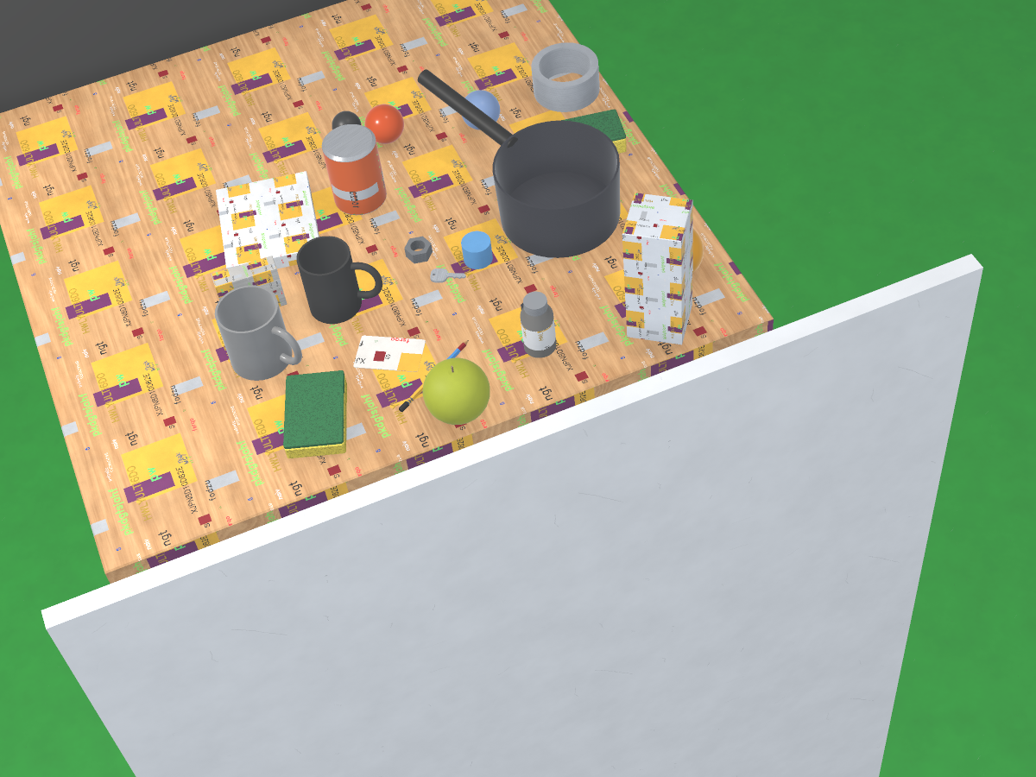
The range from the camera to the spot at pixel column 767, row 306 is 3.21 metres.
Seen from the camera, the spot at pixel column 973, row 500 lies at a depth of 2.89 metres.
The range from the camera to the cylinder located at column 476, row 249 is 2.17 metres.
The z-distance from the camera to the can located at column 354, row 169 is 2.21 metres.
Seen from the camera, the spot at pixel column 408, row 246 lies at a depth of 2.21 metres.
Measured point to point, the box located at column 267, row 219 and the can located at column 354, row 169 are 0.15 metres apart.
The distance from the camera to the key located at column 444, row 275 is 2.19 metres.
